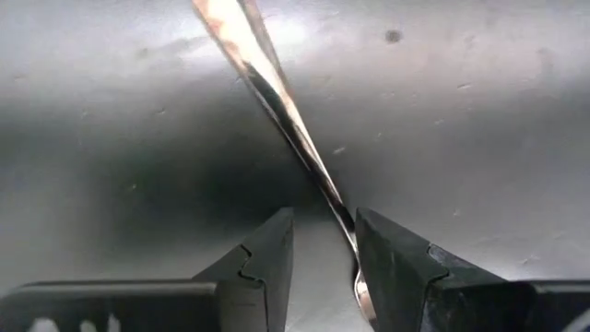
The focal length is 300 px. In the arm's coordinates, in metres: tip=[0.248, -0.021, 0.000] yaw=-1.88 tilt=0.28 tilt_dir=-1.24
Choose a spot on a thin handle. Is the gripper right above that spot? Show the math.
Thin handle: at (276, 101)
Spot straight below the gripper: (322, 217)
Error right in the image ~ -0.018 m
Error up in the image ~ 0.043 m
Image right, in the arm's axes = (cos(yaw), sin(yaw)) = (cos(-1.88), sin(-1.88)) = (-0.304, -0.953)
Image up, in the arm's axes = (-sin(yaw), cos(yaw)) = (0.953, -0.304)
Move = error right * image right + error up * image up = -0.018 * (-0.304, -0.953) + 0.043 * (0.953, -0.304) = (0.046, 0.004) m
Target = tip + move = (0.248, -0.021) + (0.046, 0.004) = (0.294, -0.017) m
Length of the move = sqrt(0.046**2 + 0.004**2) = 0.046 m
Lined up (within 0.02 m)? 0.046 >= 0.02, so no
